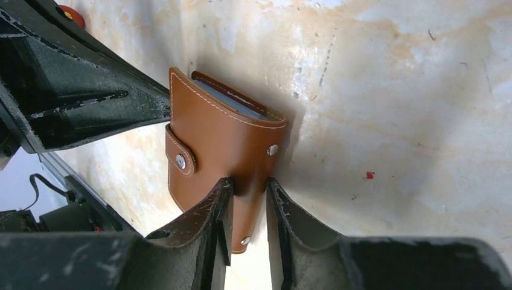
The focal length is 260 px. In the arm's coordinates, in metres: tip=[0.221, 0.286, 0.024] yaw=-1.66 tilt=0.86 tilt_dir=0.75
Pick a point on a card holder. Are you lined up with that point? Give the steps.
Card holder: pixel (224, 130)
Where the gripper would land, going straight down: (249, 182)
Gap right in the image ≈ -0.005 m
Gap up in the image ≈ 0.033 m
Image right, in the arm's axes = (cos(yaw), sin(yaw)) = (cos(-1.66), sin(-1.66)) = (-0.089, -0.996)
Image up, in the arm's axes = (-sin(yaw), cos(yaw)) = (0.996, -0.089)
Move = gap right * image right + gap up * image up = -0.005 * (-0.089, -0.996) + 0.033 * (0.996, -0.089) = (0.033, 0.002) m
Target = tip + move = (0.221, 0.286) + (0.033, 0.002) = (0.254, 0.288) m
Distance to move = sqrt(0.033^2 + 0.002^2) = 0.033 m
Lined up (within 0.02 m)? 0.033 >= 0.02, so no
